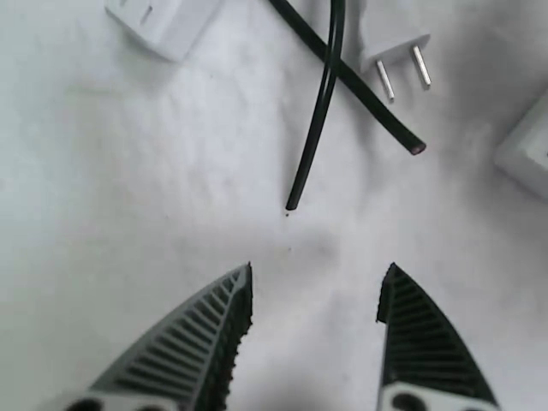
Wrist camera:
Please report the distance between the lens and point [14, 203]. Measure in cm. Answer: Point [14, 203] has a depth from the camera of 18.4 cm.
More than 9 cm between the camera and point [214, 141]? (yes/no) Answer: Yes
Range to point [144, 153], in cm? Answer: From the lens, point [144, 153] is about 16.6 cm away.
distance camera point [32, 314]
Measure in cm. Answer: In this image, the depth of point [32, 314] is roughly 18.6 cm.
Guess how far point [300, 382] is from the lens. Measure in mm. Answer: Point [300, 382] is at a depth of 156 mm.
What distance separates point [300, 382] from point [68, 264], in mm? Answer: The distance separating point [300, 382] and point [68, 264] is roughly 116 mm.
